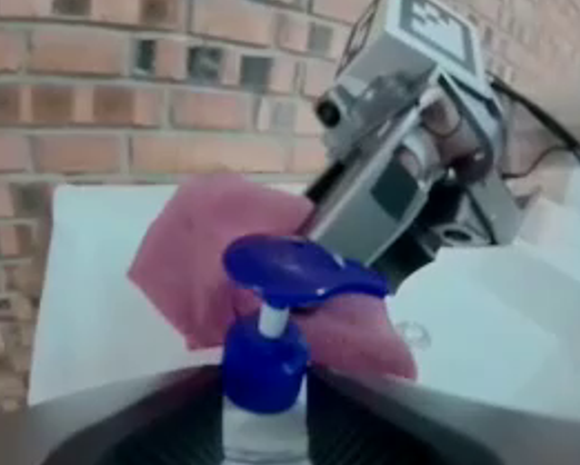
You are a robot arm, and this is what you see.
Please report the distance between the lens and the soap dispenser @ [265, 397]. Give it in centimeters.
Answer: approx. 10.3cm
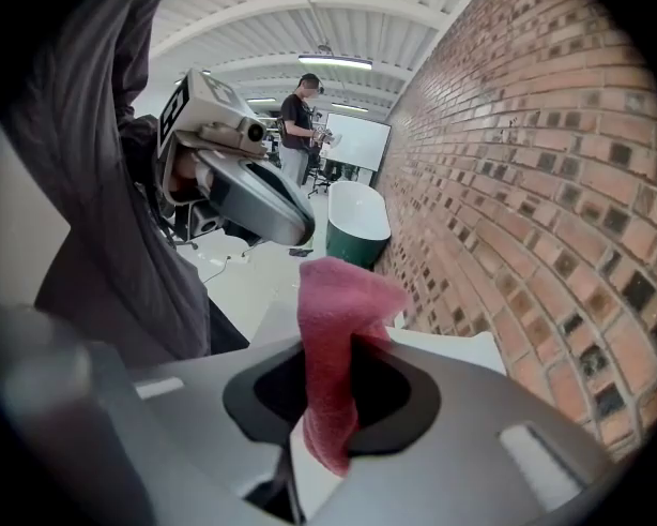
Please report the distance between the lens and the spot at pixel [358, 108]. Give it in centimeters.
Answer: approx. 330.8cm
